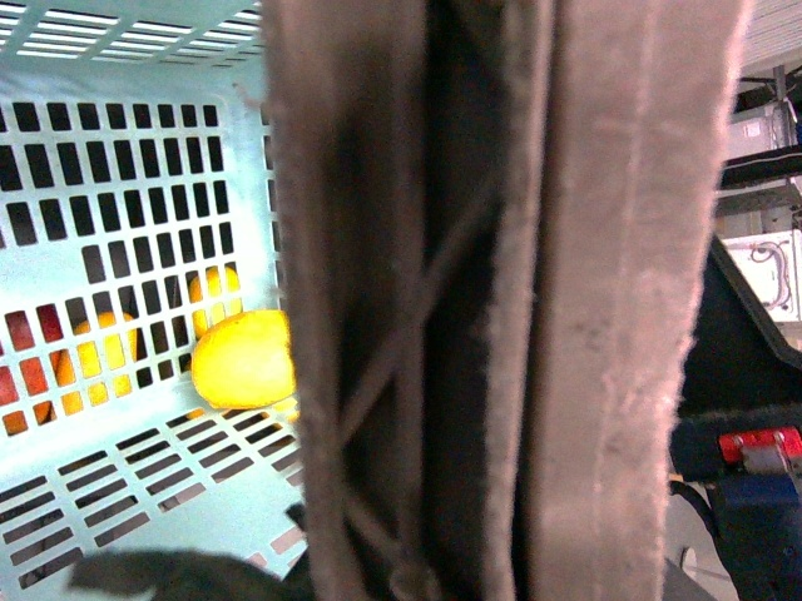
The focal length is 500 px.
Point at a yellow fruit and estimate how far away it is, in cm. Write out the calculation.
Location: (243, 369)
Opposite edges: (236, 316), (247, 407)
Apparent size = √((247 − 236)² + (407 − 316)²) = 92 px
Actual size ≈ 5.8 cm
Distance = focal length × actual size / apparent size = 500 × 5.8 / 92 = 31.5 cm
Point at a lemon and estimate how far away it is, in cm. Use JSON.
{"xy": [88, 349], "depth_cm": 29.2}
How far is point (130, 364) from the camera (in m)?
0.30
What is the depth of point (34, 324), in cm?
26.2
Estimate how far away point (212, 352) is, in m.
0.31
